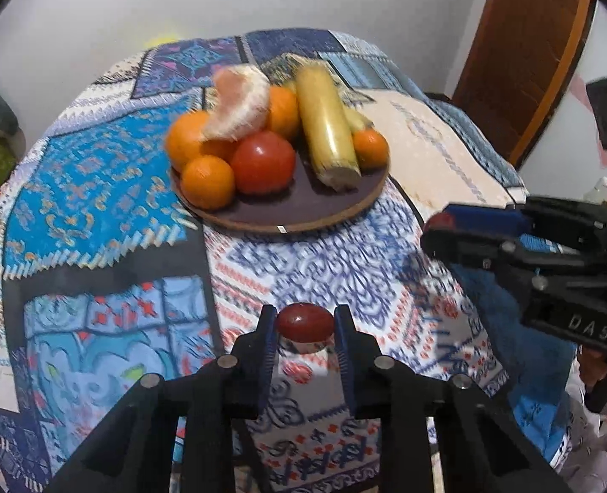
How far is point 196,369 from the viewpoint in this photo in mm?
125

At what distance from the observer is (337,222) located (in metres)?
0.170

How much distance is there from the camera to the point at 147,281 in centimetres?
14.8

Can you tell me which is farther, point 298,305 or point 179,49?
point 179,49

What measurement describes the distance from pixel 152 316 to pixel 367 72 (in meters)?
0.506

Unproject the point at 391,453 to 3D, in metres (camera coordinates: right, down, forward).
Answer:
(0.021, 0.049, 0.044)

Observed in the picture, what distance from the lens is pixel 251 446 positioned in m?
0.100

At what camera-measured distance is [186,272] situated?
0.156m

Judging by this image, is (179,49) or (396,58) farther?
(396,58)

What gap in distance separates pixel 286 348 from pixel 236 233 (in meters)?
0.084

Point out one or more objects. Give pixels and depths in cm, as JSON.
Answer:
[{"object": "patterned cloth", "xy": [108, 186], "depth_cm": 18.6}, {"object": "small red fruit", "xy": [305, 322], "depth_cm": 11.1}]

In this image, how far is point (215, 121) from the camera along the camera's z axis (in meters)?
0.158

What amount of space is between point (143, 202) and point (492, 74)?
2216 millimetres

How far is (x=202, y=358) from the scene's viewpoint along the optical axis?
128mm

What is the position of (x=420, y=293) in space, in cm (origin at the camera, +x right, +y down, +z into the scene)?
(7.8, 3.1, 15.8)

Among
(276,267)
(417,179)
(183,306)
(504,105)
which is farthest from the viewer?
(504,105)

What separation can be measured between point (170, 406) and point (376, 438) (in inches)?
4.01

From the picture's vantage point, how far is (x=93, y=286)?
0.141 meters
